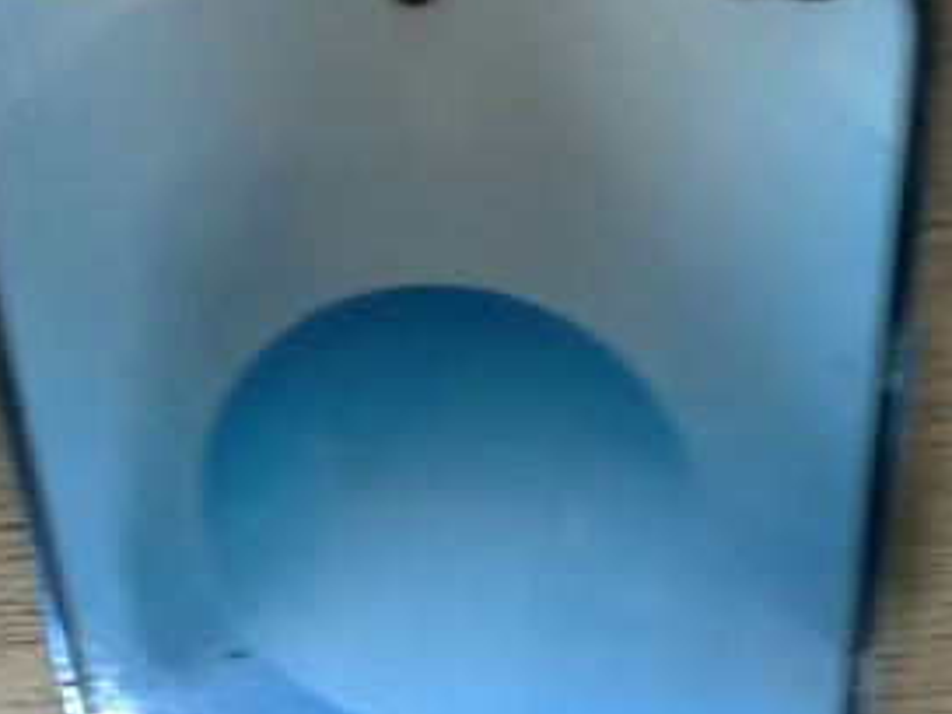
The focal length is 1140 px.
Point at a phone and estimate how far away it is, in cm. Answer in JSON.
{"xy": [435, 176], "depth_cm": 8.9}
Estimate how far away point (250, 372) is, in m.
0.095
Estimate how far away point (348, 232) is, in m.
0.090
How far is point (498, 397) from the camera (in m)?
0.095
